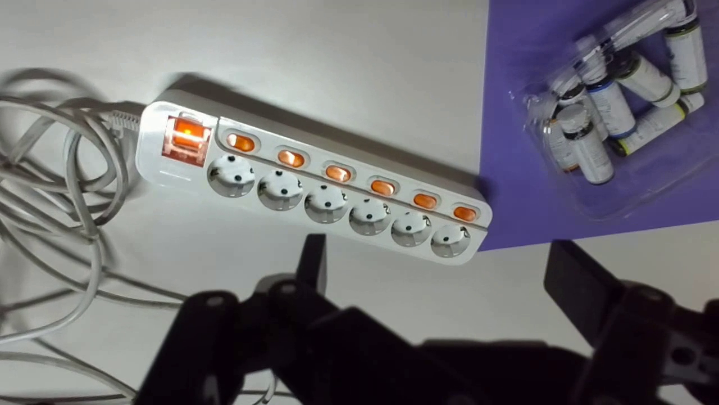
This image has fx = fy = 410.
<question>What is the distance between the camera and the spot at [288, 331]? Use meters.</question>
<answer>It's about 0.107 meters away.</answer>
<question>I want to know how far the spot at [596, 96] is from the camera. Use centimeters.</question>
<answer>35.4 centimeters from the camera.</answer>
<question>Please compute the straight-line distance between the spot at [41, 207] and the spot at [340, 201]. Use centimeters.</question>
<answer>About 27.5 centimeters apart.</answer>
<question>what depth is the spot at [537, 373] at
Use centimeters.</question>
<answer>Depth: 8.7 centimeters.</answer>
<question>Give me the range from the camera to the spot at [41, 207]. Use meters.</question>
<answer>Roughly 0.380 meters from the viewpoint.</answer>
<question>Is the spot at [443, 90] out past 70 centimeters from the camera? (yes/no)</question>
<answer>No</answer>
